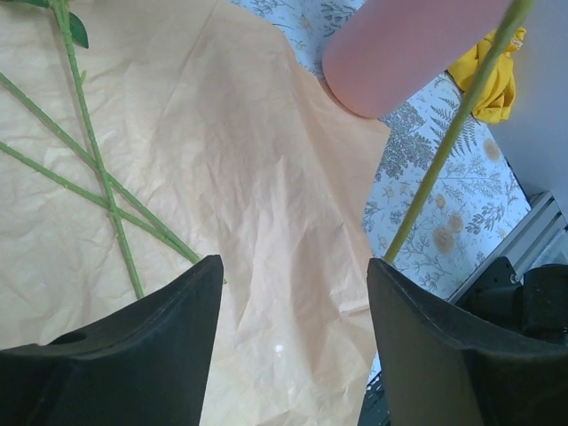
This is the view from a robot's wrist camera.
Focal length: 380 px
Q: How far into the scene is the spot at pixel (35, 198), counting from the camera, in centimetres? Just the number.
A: 30.8
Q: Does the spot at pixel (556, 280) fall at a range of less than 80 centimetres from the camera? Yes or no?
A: Yes.
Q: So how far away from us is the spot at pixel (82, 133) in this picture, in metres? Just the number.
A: 0.337
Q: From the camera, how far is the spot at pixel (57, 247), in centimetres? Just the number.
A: 30.5
